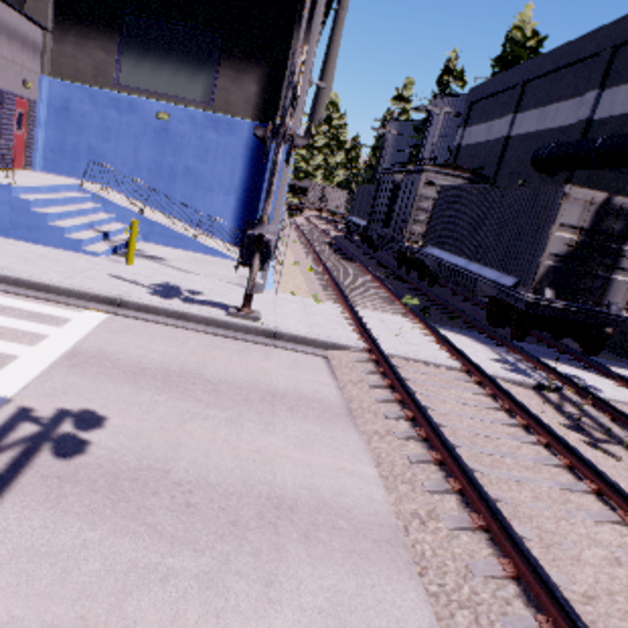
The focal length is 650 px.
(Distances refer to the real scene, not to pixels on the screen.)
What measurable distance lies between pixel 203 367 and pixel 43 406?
11.5 feet

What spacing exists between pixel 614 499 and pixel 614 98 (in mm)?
22178

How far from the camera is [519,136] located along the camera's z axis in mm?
35573

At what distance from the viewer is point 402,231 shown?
31.9 meters

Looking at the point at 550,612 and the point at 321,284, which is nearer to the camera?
the point at 550,612

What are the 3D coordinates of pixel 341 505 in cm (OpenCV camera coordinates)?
(28, 208, 682)

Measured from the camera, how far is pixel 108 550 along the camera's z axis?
4.92m

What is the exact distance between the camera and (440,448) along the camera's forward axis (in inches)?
338

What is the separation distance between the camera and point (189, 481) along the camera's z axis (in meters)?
6.50

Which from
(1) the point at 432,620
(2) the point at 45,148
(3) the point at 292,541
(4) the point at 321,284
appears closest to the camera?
(1) the point at 432,620

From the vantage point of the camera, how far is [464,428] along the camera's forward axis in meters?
10.1

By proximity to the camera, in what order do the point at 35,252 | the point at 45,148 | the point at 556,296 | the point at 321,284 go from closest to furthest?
the point at 35,252
the point at 556,296
the point at 321,284
the point at 45,148

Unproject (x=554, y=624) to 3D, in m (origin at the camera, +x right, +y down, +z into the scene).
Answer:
(1.90, 2.50, 5.09)

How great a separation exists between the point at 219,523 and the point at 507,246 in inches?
628

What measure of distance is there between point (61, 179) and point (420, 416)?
2011 centimetres

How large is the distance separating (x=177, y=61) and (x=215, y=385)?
20275mm

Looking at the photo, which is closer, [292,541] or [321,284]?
[292,541]

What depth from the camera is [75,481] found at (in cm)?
590

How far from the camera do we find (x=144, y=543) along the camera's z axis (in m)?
5.15

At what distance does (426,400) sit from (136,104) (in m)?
20.3

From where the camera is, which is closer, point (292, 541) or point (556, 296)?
point (292, 541)

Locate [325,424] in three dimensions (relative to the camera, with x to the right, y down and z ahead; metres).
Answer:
(0.13, 1.63, 9.31)

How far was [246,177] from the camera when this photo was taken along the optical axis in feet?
90.2
